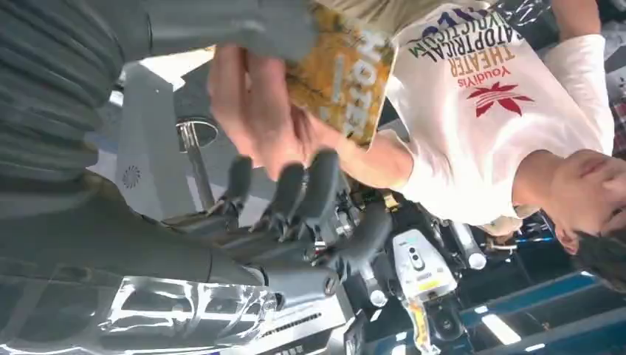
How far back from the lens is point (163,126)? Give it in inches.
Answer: 53.3 in.
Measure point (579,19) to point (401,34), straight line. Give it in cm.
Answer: 37.4 cm.
